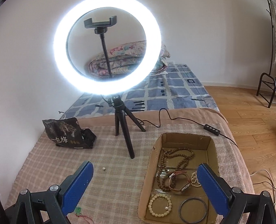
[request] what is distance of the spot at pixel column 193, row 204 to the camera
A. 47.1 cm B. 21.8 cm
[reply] B
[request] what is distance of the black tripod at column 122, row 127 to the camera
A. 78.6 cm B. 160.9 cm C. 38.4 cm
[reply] C
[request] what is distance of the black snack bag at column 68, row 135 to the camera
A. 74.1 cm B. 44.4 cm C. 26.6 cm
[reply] B
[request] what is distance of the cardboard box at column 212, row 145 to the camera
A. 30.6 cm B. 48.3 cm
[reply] A
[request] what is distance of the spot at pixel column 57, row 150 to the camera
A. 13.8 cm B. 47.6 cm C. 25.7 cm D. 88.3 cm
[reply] B
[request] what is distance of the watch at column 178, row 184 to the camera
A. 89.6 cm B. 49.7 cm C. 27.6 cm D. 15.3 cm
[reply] C
